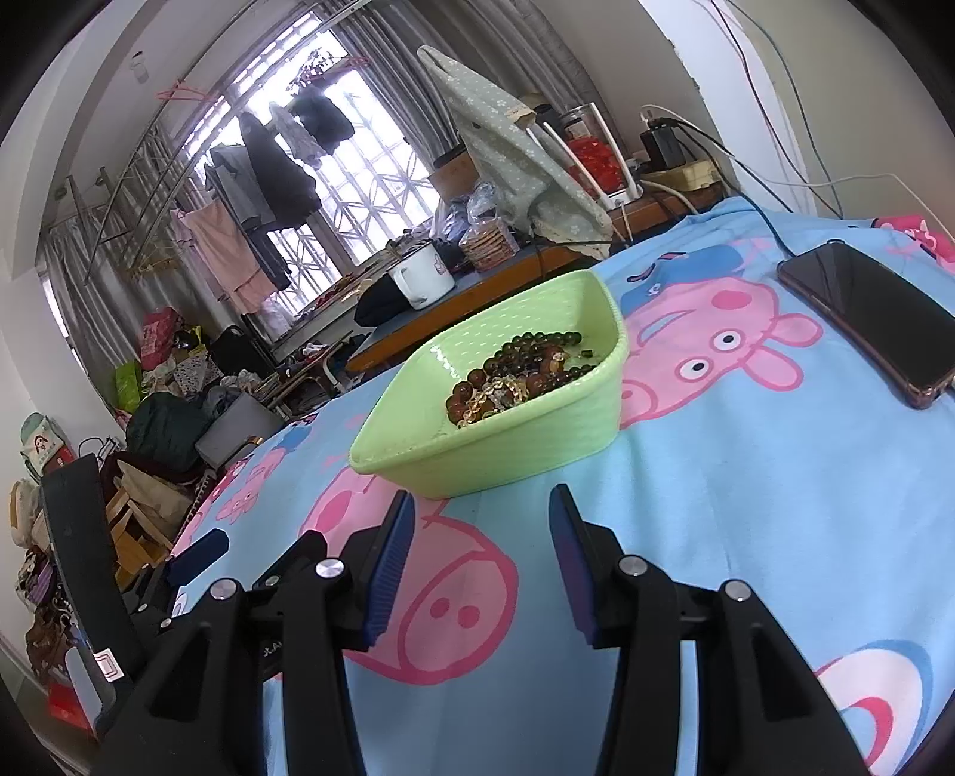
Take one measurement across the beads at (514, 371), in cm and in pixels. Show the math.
Actual size ≈ 11.3 cm
Endpoints: (445, 401), (581, 343)
Apparent size = sqrt((581 - 445)^2 + (401 - 343)^2) = 148 px
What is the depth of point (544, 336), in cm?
27.2
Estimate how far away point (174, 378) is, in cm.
179.0
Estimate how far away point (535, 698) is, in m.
0.097
